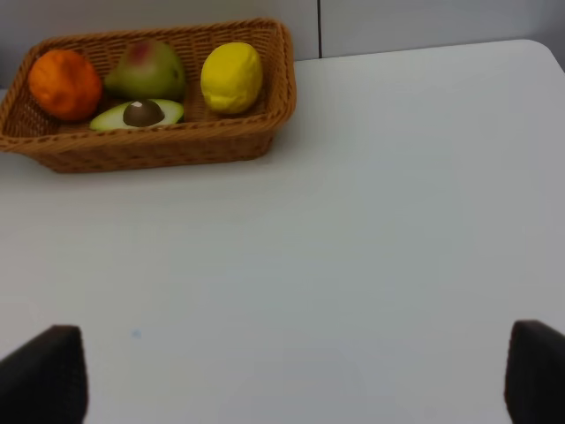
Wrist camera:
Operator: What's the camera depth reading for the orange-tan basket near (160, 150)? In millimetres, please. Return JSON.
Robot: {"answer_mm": 524}
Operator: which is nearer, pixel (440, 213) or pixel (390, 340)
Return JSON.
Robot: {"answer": "pixel (390, 340)"}
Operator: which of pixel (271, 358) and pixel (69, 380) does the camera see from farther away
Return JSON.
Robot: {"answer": "pixel (271, 358)"}
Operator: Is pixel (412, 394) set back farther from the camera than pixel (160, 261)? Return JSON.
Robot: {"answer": false}
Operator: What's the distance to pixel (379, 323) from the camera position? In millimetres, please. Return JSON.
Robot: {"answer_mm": 414}
